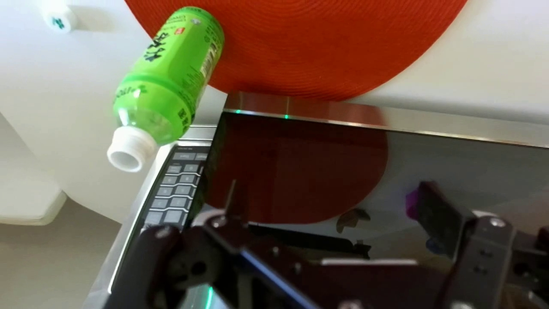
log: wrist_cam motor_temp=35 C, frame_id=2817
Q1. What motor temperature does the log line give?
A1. The log line gives a motor temperature of 35 C.

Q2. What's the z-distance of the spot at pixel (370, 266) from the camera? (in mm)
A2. approximately 96 mm

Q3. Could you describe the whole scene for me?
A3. A dark gripper reaches in from the bottom of the view over an open laptop on a white table. A green bottle with a white top lies near the laptop's keyboard, and a round red mat is partly behind the screen. The mat is also reflected in the dark, glossy screen.

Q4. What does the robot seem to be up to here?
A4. It seems to be reaching over a table with a laptop and a bottle on it, though the exact task isn't clear.

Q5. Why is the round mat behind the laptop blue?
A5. The round mat is actually red or orange-red, not blue.

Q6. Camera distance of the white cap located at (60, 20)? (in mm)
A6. approximately 381 mm

